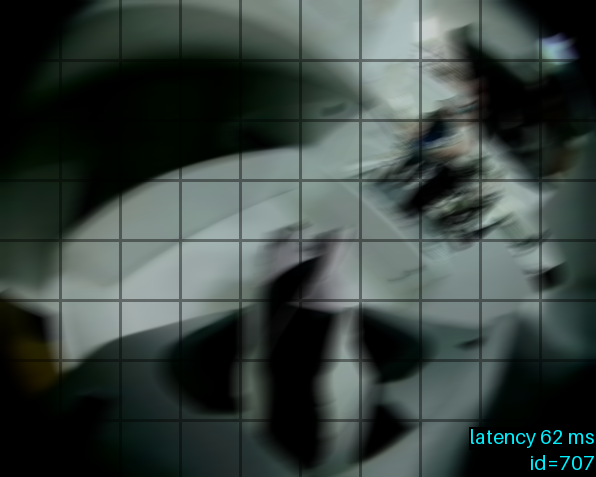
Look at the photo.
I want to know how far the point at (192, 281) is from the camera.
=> Around 5.1 inches
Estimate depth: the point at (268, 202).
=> Around 9.2 inches
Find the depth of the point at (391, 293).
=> Around 8.2 inches
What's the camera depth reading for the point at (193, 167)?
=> Around 4.5 inches
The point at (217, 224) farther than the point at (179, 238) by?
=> Around 1.3 inches
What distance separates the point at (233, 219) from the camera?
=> Around 7.6 inches
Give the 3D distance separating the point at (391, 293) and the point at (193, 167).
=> Around 13.0 inches
